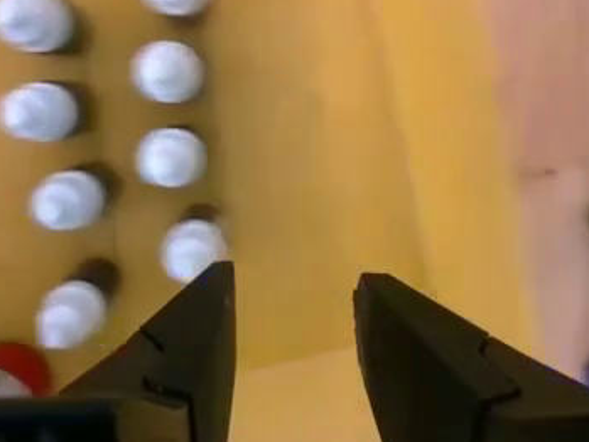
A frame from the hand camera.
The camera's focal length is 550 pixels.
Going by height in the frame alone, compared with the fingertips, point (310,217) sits higher.
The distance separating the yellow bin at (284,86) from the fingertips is 10.3 cm.
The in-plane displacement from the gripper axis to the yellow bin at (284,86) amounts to 0.1 cm to the right and 2.5 cm up.
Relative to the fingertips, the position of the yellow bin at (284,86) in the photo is higher.
